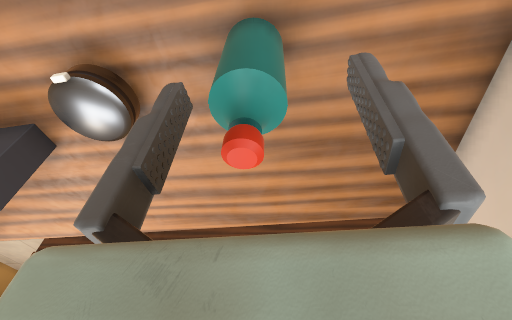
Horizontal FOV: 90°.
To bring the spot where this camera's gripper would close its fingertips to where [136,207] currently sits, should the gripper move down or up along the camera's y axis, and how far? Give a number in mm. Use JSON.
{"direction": "down", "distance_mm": 55}

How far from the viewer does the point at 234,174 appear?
1.536 feet

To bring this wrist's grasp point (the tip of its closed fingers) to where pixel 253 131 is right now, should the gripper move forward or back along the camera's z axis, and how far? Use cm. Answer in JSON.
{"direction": "forward", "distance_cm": 4.6}

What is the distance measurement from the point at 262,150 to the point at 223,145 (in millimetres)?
27

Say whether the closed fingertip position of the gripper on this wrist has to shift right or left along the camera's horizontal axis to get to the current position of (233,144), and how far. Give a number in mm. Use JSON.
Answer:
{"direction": "left", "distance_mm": 19}

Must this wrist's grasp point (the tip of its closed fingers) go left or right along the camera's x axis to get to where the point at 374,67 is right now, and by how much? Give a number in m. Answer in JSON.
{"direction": "right", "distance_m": 0.044}

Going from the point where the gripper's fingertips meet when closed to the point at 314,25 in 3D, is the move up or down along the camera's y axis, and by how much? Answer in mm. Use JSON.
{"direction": "up", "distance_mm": 110}

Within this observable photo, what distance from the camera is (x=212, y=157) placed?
439 millimetres

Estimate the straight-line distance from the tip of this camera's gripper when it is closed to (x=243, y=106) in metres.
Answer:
0.067

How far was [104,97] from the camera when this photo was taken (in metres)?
0.309

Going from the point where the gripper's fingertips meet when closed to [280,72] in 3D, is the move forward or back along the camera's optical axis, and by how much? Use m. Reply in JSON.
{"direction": "forward", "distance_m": 0.091}

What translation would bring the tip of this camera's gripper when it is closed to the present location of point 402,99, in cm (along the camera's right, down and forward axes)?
(4.5, 1.8, -4.3)

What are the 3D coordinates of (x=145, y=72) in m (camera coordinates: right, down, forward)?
(-0.143, -0.113, 0.332)

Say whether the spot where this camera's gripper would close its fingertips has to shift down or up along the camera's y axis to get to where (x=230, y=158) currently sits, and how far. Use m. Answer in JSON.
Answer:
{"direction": "down", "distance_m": 0.038}

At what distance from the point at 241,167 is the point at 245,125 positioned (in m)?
0.030

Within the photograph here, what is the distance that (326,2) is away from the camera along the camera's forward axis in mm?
268

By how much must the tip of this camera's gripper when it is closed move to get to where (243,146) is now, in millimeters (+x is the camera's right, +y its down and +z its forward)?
(-12, 30, 39)

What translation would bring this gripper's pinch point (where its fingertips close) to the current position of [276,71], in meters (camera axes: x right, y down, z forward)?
(0.013, -0.035, 0.083)

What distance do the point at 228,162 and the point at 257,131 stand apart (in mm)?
30

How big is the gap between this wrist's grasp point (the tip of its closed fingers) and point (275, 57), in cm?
11.5
